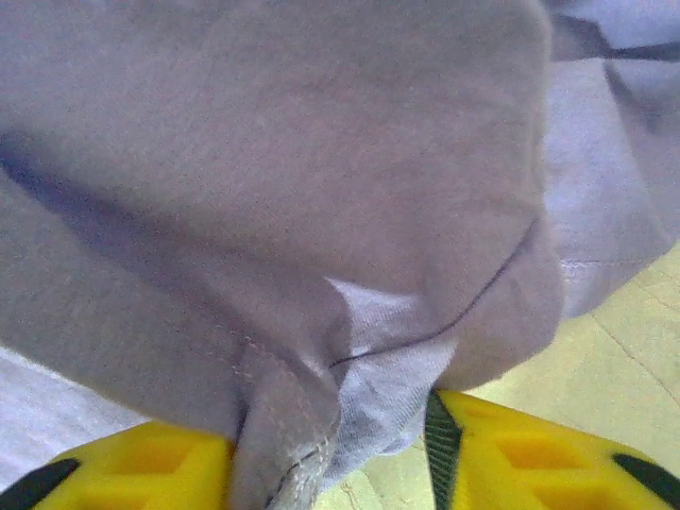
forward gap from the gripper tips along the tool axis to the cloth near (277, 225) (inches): 0.7
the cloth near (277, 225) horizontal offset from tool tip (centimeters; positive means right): -1.4
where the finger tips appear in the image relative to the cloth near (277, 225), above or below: below
